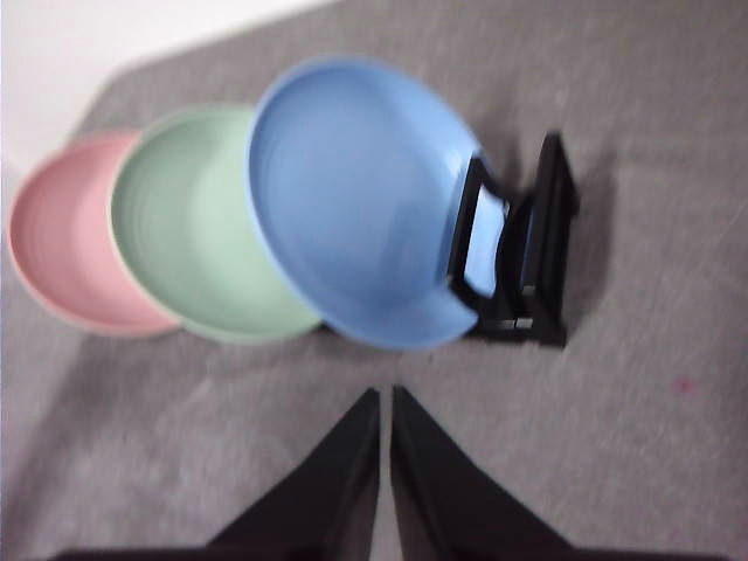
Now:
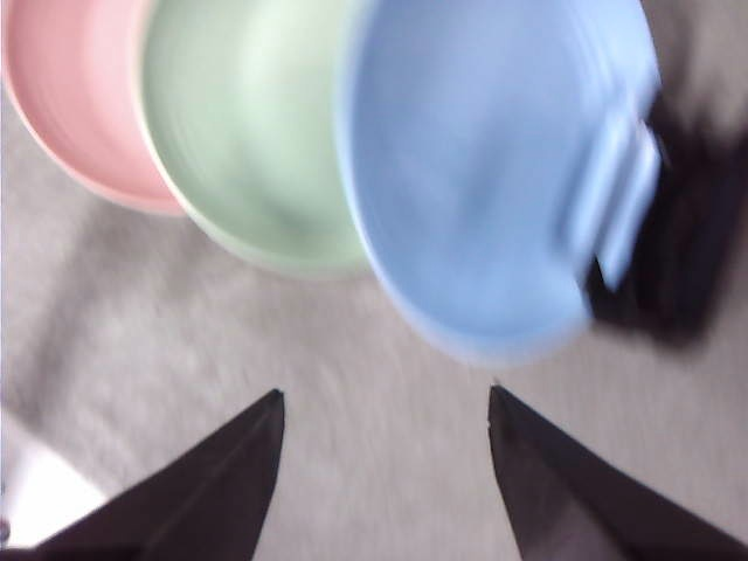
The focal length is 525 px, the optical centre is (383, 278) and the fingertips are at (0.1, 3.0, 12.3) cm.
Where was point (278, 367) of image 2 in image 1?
[234, 454]
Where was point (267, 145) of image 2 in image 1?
[218, 264]
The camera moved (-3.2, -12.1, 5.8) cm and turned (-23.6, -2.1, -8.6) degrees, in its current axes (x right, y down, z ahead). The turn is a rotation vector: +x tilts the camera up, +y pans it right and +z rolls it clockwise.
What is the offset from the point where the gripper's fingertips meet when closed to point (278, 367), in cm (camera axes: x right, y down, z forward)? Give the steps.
Same point in image 1: (234, 454)
Lens distortion: small
Corrected for the turn = (234, 454) rotated by (23.6, 2.1, 8.6) degrees = (253, 210)
Disparity in y = 210 - 367 = -157 px
Pixels from centre = 210 - 278 = -68 px
Depth = (focal length * move down - pixels from centre * move ahead) / disparity = (525 * (-12.1) - (-68) * 5.8) / (-157) = (-6352.5 - (-394.4)) / (-157) = -5958.1 / (-157) = 37.9 cm
Right of the camera = (x - centre x) * depth / focal length = (278 - 383) * 37.9 / 525 = -7.6 cm
Down from the camera = (y - centre y) * depth / focal length = (367 - 278) * 37.9 / 525 = 6.4 cm
From the fingertips = (right, down, depth) - fingertips = (-7.6, 6.4, 37.9) - (0.1, 3.0, 12.3) = (-7.7, 3.4, 25.6) cm
If I closed now, would that point be between the fingertips? no
